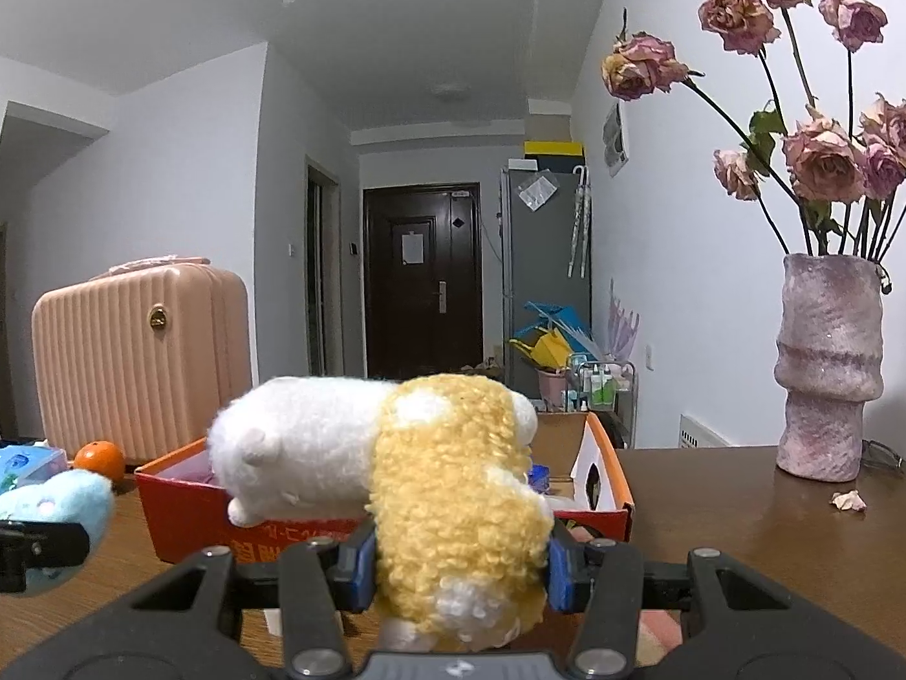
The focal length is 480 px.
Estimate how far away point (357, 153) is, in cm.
434.9
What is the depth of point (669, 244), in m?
1.469
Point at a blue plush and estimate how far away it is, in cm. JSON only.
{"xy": [81, 496], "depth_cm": 16.4}
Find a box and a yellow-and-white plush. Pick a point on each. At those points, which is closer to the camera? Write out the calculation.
Box: pixel (182, 499), depth ≈ 27.7 cm
Yellow-and-white plush: pixel (462, 523), depth ≈ 11.1 cm
Depths: 11.1 < 27.7
Closer: yellow-and-white plush
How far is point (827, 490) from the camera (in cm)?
38.9
